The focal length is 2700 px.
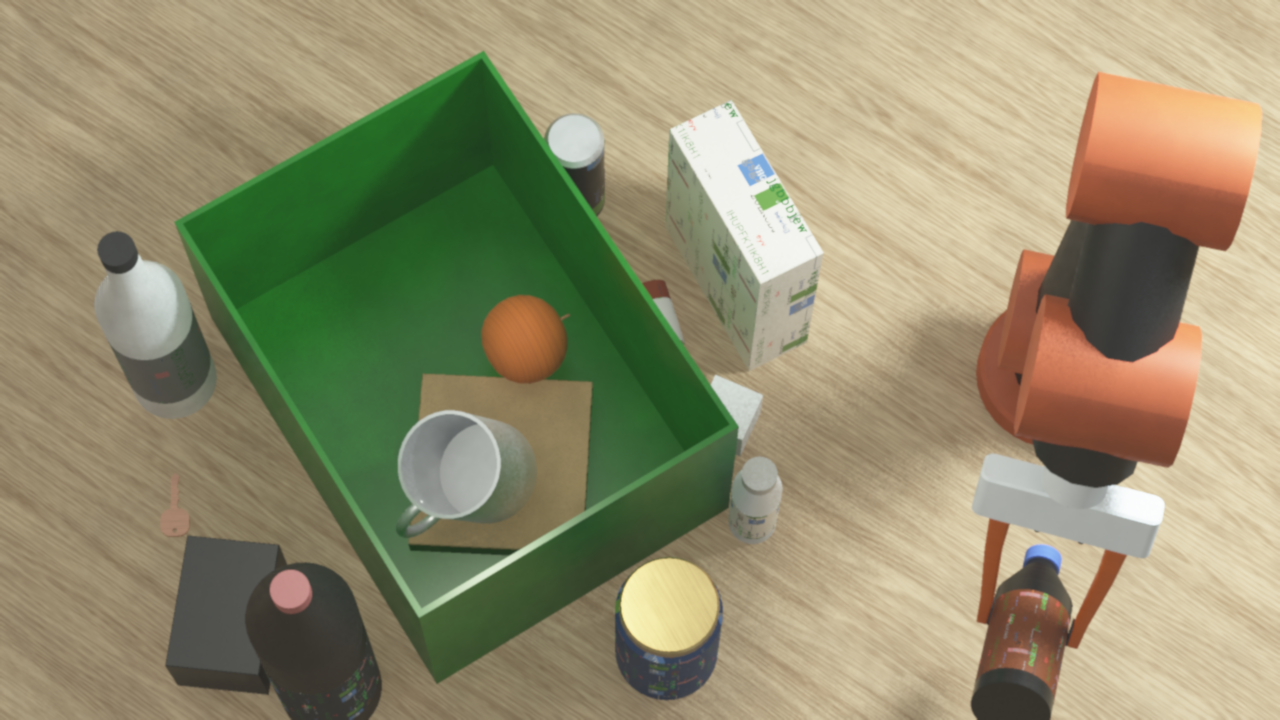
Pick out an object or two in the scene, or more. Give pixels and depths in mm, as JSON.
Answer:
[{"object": "key", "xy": [175, 514], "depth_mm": 2381}, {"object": "bottle", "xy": [1024, 642], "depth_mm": 2094}]

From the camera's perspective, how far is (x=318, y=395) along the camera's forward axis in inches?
95.31

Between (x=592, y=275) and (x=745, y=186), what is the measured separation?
175 millimetres

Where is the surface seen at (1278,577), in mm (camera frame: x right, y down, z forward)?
(560, 191, 2371)

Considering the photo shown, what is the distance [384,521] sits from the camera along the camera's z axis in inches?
93.70

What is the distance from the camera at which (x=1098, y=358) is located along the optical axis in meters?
1.90

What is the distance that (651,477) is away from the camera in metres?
2.17

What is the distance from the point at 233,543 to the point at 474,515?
212 millimetres

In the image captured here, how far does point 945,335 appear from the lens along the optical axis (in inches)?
96.40

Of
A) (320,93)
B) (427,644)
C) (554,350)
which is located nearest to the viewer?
(427,644)

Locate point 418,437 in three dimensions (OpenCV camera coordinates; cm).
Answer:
(-18.8, 6.6, 228.8)

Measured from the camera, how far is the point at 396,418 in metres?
2.41

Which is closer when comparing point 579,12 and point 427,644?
point 427,644

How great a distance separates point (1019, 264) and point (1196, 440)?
0.25 metres

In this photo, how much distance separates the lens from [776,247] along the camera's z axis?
2250 millimetres

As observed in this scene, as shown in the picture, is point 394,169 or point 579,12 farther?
point 579,12

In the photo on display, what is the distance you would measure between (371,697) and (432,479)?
19.7cm

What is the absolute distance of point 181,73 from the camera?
99.83 inches
